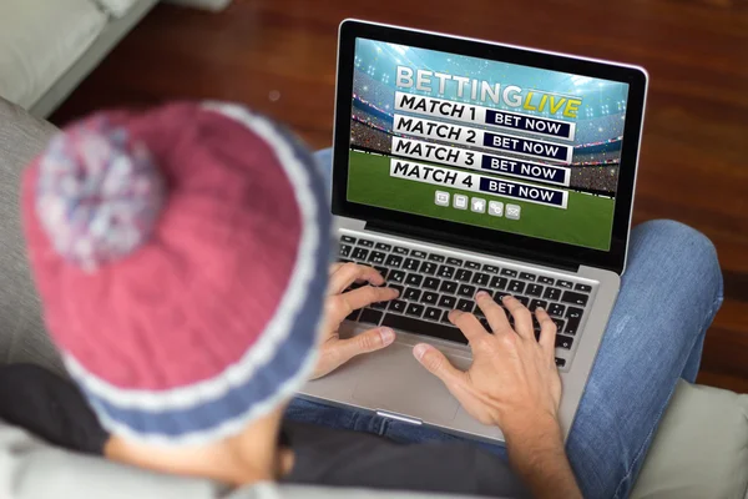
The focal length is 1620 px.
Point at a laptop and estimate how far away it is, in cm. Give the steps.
Location: (478, 203)
Edge pixels: (436, 424), (504, 46)
Apparent size = √((504 - 436)² + (424 - 46)²) = 384 px
Actual size ≈ 38.9 cm
Distance from the camera = focal length × actual size / apparent size = 1620 × 38.9 / 384 = 164.1 cm
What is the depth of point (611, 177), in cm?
160.5
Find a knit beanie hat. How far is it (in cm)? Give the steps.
Location: (181, 265)
Edge pixels: (148, 112), (216, 439)
Apparent size = √((216 - 148)² + (439 - 112)²) = 334 px
Actual size ≈ 23.0 cm
Distance from the camera = focal length × actual size / apparent size = 1620 × 23.0 / 334 = 111.6 cm
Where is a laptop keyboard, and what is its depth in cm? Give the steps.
Location: (459, 290)
Edge pixels: (339, 260), (584, 314)
Apparent size = √((584 - 339)² + (314 - 260)²) = 251 px
Actual size ≈ 25.7 cm
Distance from the camera = focal length × actual size / apparent size = 1620 × 25.7 / 251 = 165.9 cm
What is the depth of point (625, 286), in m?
1.651
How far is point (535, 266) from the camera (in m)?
1.673
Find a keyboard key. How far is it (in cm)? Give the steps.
Location: (424, 328)
Edge pixels: (383, 319), (466, 338)
Apparent size = √((466 - 383)² + (338 - 319)²) = 85 px
Actual size ≈ 8.6 cm
Distance from the camera = focal length × actual size / apparent size = 1620 × 8.6 / 85 = 163.9 cm
